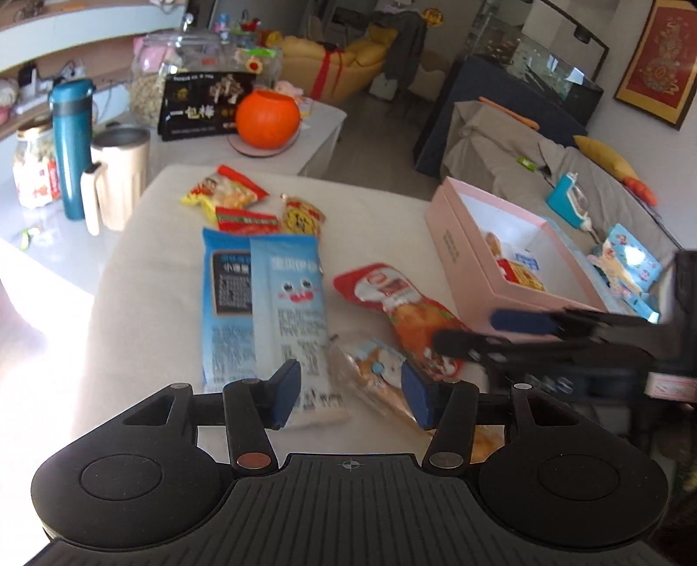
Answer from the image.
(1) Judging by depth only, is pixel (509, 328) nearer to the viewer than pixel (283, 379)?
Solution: No
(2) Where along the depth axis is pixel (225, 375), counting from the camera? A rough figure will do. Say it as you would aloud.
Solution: Seventeen centimetres
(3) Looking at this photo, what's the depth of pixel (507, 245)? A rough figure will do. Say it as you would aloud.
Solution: Forty-six centimetres
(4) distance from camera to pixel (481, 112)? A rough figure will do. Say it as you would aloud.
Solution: One hundred fifty-four centimetres
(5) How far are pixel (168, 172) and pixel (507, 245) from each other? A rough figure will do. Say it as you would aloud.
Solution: Forty-eight centimetres
